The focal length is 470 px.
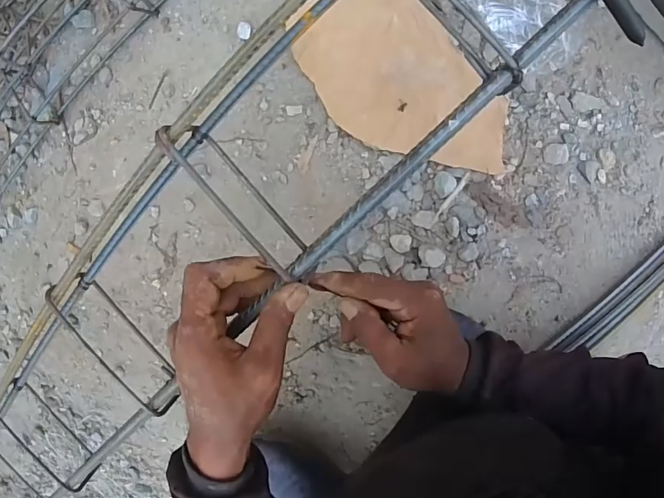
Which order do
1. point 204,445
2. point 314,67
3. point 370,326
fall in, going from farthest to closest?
point 314,67, point 370,326, point 204,445

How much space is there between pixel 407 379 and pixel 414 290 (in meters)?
0.067

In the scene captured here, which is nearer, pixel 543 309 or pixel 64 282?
pixel 64 282

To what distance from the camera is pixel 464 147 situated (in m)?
0.517

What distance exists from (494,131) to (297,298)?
1.117 ft

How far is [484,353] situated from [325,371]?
0.296 m

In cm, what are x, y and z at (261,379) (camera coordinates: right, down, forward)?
(-4.3, 7.9, 27.2)

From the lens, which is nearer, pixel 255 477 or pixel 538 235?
pixel 255 477

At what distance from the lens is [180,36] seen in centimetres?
53.7

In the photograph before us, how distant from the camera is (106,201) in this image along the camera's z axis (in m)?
0.602

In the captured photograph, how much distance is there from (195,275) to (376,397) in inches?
15.68

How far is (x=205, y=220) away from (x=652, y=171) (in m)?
0.580

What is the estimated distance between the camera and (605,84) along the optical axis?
47.3 centimetres

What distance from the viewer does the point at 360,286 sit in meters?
0.332

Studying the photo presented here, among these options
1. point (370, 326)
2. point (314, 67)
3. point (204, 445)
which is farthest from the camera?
point (314, 67)

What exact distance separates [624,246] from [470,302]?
214 millimetres

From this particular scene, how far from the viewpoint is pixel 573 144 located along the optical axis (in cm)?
50.0

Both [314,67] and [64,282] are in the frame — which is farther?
[314,67]

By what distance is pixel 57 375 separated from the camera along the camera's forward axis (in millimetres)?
702

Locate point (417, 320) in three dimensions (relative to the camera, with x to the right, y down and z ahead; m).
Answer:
(0.061, 0.052, 0.329)

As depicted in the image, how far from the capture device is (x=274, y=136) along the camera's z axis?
54.7cm

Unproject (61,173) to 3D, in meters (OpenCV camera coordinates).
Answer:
(-0.408, -0.112, 0.612)

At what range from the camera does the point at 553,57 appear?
433 mm
